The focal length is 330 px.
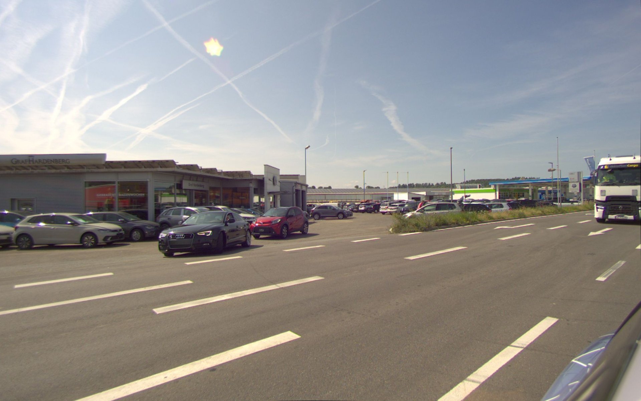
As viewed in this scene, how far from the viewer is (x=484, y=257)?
333 inches

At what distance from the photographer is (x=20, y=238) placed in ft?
45.1

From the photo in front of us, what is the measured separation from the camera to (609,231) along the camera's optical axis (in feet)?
47.0

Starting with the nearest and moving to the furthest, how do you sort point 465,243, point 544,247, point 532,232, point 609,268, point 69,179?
point 609,268 → point 544,247 → point 465,243 → point 532,232 → point 69,179

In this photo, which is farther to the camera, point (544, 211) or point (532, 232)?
point (544, 211)

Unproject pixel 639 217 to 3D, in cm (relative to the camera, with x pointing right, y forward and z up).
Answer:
(1792, 1837, -110)

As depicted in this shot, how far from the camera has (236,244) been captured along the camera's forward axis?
1167 cm

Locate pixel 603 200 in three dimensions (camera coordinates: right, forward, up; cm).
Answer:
(1700, 1959, -23)

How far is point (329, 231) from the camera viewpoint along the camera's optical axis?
19.0 meters

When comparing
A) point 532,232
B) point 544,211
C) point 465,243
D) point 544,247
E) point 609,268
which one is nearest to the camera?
point 609,268

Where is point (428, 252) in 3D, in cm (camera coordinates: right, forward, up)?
(317, 938, -150)

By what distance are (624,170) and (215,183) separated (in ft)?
91.8

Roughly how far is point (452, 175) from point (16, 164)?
133ft

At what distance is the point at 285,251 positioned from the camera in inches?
379

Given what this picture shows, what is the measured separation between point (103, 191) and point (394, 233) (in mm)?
17773

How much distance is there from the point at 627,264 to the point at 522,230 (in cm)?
832

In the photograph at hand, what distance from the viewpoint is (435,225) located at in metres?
15.7

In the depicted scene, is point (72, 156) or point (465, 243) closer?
point (465, 243)

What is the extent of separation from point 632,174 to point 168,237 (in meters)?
25.8

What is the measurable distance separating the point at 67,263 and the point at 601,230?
20.9 meters

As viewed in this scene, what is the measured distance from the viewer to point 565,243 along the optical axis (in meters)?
10.8

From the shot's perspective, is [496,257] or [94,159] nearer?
[496,257]

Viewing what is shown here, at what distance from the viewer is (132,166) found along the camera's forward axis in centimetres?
2141
